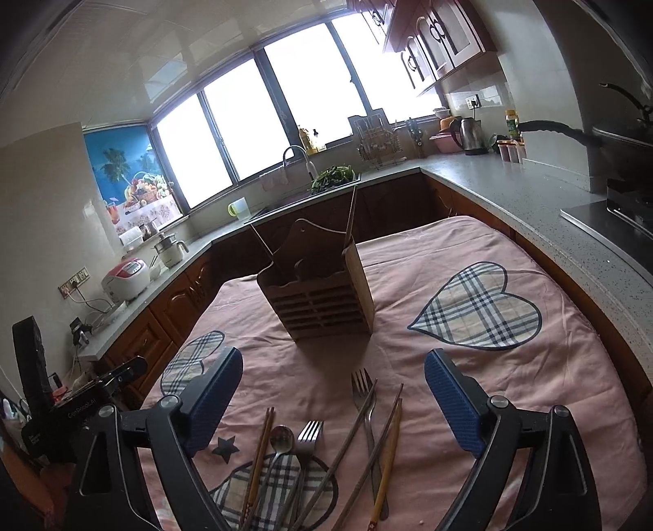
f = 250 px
[request] Camera-to-spoon near (283, 439) range in cm?
[reply] Roughly 25.6 centimeters
[request] Camera-to-pixel (350, 324) range in cm?
[reply] Roughly 38.1 centimeters
[request] Camera-to-pixel (417, 101) range in cm?
[reply] Roughly 156.1 centimeters
[request] Camera-to-pixel (405, 115) range in cm?
[reply] Roughly 165.7 centimeters
[request] Camera-to-pixel (221, 189) range in cm?
[reply] Roughly 213.2 centimeters
